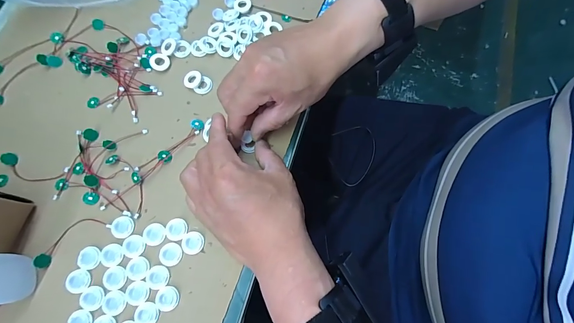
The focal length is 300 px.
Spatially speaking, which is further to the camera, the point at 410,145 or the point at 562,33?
the point at 562,33

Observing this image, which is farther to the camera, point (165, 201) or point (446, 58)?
point (446, 58)

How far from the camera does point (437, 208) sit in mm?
313

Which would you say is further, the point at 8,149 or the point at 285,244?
the point at 8,149

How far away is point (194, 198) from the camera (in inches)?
11.77

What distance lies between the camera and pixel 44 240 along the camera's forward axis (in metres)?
0.327

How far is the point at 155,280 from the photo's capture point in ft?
1.011

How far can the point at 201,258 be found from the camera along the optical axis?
31.4 centimetres

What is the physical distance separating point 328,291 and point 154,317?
17.7 cm

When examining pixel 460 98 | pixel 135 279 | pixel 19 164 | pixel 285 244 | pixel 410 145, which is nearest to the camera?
pixel 285 244

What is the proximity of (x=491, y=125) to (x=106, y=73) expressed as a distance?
46.7 centimetres

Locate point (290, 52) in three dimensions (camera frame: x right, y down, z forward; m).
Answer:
(0.004, -0.099, 0.274)

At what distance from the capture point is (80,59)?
1.279 ft

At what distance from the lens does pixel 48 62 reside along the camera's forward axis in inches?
15.32

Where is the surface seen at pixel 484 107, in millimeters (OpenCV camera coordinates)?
(741, -201, 1094)

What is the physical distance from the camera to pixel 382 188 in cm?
46.4

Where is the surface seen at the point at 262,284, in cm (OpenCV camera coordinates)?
(-2.2, 11.3, 27.4)

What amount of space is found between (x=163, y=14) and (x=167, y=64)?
2.98 inches

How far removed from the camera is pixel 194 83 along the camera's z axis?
372 mm

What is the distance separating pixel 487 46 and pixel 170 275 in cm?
140.3

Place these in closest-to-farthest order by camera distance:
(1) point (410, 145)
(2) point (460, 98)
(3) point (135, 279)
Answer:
(3) point (135, 279) → (1) point (410, 145) → (2) point (460, 98)

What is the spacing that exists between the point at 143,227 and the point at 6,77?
27.3 cm

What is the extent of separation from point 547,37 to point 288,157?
146.6 centimetres
